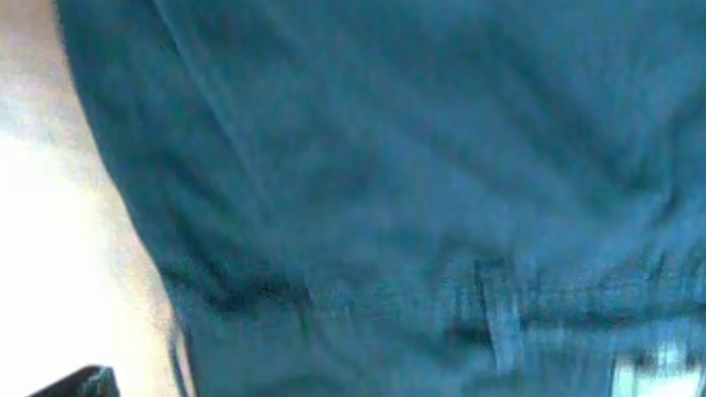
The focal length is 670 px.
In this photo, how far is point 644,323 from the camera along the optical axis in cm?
25.7

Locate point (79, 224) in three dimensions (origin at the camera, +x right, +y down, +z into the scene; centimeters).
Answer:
(-10.4, 0.9, 27.4)

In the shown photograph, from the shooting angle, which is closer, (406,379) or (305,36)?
(305,36)

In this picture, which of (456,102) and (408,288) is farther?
(408,288)

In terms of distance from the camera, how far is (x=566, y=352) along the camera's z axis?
26.5cm

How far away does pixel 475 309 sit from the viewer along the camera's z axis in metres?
0.264

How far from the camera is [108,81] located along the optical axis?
0.835 ft

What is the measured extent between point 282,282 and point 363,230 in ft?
0.127

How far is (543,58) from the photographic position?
0.231 meters

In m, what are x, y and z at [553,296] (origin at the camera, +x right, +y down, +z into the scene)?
(0.079, 0.038, 0.258)

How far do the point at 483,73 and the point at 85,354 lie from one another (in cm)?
19.7

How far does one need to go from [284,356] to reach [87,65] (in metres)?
0.134

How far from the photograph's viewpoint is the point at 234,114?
9.93 inches

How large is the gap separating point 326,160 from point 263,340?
0.080m

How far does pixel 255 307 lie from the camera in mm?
275

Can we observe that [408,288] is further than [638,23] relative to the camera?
Yes

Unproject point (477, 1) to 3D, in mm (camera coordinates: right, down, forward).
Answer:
(44, -69, 228)

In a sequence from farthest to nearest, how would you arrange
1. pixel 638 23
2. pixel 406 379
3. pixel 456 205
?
pixel 406 379 > pixel 456 205 > pixel 638 23

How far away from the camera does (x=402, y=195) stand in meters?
0.254

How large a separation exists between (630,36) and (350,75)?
0.329 feet

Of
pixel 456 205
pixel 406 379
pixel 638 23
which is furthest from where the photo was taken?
pixel 406 379

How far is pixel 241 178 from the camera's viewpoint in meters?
0.260

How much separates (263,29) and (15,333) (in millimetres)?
164
